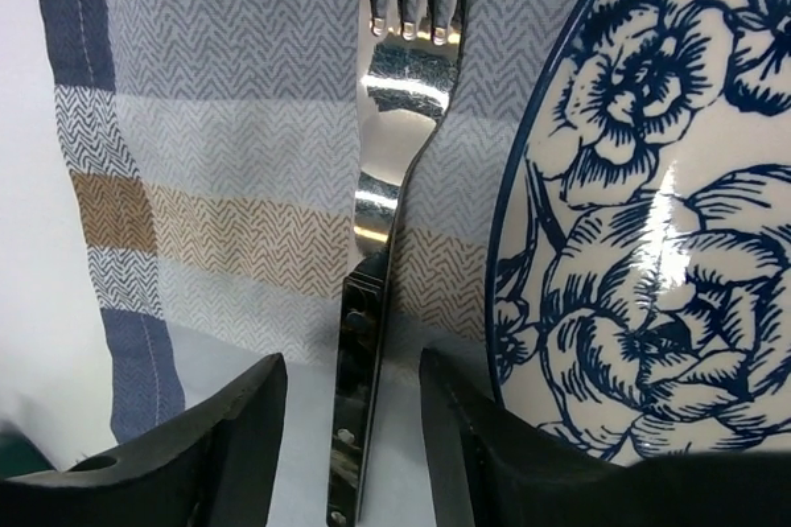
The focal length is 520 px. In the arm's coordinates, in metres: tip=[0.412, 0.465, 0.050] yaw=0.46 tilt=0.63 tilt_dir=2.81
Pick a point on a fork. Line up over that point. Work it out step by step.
Fork: pixel (375, 279)
Where the gripper would land: (355, 360)
Error right in the picture ≈ 0.007 m
Error up in the picture ≈ 0.027 m
Picture right, in the arm's axes = (cos(yaw), sin(yaw)) = (cos(0.46), sin(0.46)) = (0.896, 0.444)
Picture up, in the arm's axes = (-sin(yaw), cos(yaw)) = (-0.444, 0.896)
Move = error right × picture right + error up × picture up = 0.007 × (0.896, 0.444) + 0.027 × (-0.444, 0.896) = (-0.006, 0.027) m
New position = tip + move = (0.412, 0.465) + (-0.006, 0.027) = (0.406, 0.492) m
Length of the move = √((-0.006)² + 0.027²) = 0.028 m
Already lined up (within 0.02 m)? 0.028 ≥ 0.02, so no
